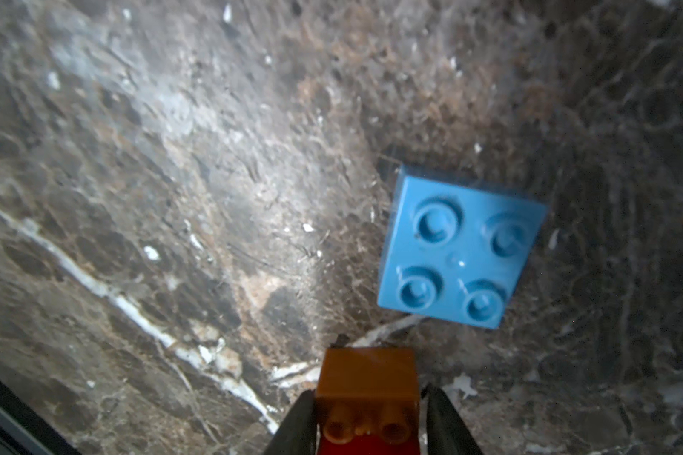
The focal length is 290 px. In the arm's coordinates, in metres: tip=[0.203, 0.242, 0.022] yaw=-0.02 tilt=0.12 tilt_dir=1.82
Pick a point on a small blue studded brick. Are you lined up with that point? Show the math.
Small blue studded brick: at (463, 232)
Spot straight below the gripper: (368, 404)
Error right in the image ≈ 0.022 m
Error up in the image ≈ 0.059 m
Image right, in the arm's axes = (cos(yaw), sin(yaw)) = (cos(-0.02), sin(-0.02)) = (1.000, -0.020)
Image up, in the arm's axes = (-sin(yaw), cos(yaw)) = (0.020, 1.000)
Move = error right * image right + error up * image up = 0.022 * (1.000, -0.020) + 0.059 * (0.020, 1.000) = (0.023, 0.059) m
Target = tip + move = (0.203, 0.242) + (0.023, 0.059) = (0.226, 0.301) m
Length of the move = sqrt(0.023^2 + 0.059^2) = 0.063 m
Lined up (within 0.02 m)? 0.063 >= 0.02, so no
